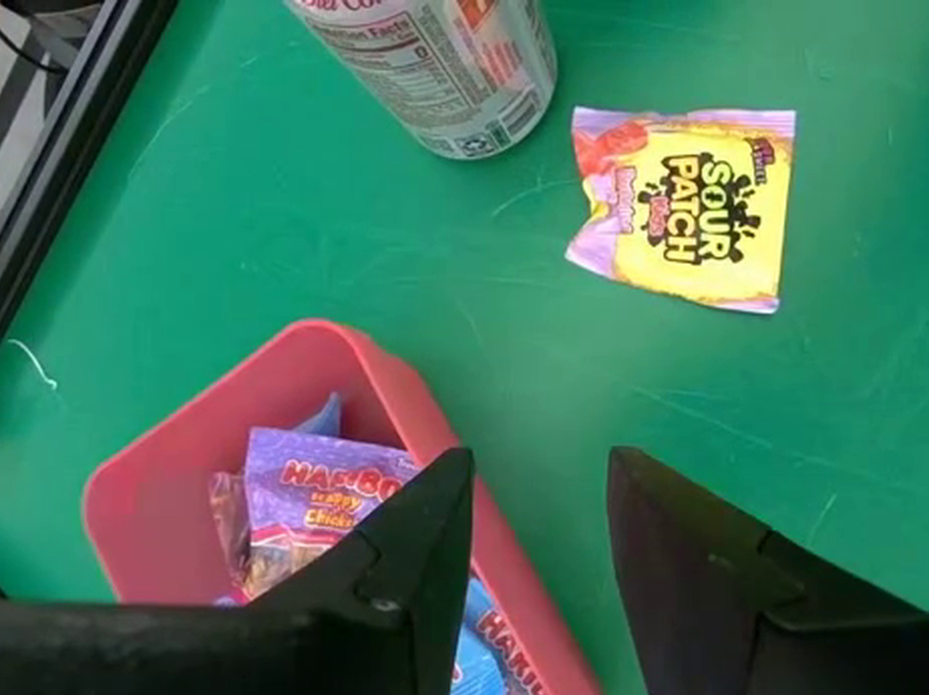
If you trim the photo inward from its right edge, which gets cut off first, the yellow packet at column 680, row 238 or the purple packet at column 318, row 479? the yellow packet
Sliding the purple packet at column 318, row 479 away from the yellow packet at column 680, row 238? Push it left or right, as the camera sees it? left
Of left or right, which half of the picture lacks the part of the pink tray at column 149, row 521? right
